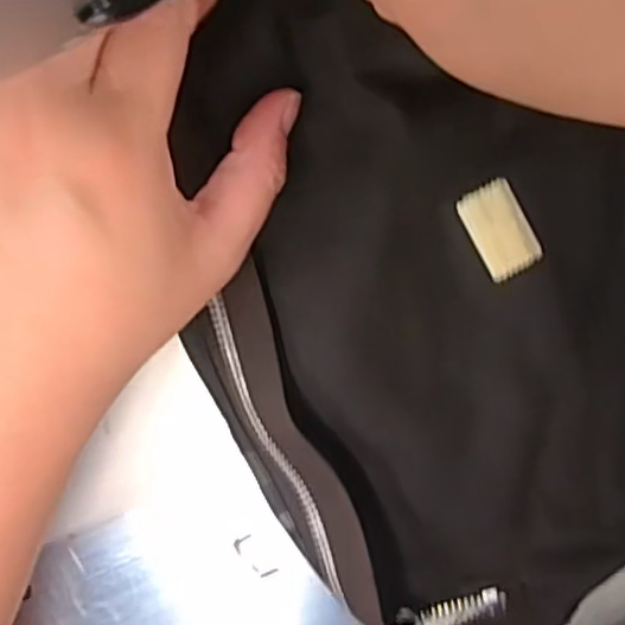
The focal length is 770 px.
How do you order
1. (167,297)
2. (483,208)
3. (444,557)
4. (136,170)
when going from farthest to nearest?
(444,557) → (483,208) → (167,297) → (136,170)

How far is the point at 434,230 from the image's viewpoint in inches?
9.68

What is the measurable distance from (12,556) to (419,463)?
0.416ft

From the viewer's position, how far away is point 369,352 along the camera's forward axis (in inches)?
9.90

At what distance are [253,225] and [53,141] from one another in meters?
0.062

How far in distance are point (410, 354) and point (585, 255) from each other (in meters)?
0.066

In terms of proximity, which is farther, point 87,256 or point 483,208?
point 483,208

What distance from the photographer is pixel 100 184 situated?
195 millimetres

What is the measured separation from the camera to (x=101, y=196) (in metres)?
0.196

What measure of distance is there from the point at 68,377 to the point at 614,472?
17.1 centimetres

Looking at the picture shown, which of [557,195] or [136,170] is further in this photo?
[557,195]

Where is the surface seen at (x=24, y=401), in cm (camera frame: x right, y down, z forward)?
(-7.3, 2.2, 20.9)

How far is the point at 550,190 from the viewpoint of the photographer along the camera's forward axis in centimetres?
24.1

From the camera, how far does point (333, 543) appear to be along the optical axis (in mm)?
265

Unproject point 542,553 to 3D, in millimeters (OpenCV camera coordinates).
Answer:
(83, 86, 271)

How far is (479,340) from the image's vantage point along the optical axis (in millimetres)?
256

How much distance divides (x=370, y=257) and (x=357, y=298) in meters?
0.014

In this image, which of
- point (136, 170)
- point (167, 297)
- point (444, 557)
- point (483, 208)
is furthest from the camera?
point (444, 557)

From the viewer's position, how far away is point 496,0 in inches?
7.02

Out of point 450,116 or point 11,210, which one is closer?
point 11,210

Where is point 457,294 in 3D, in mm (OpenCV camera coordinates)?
(48, -6, 252)

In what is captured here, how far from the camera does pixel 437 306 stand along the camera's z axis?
0.830ft
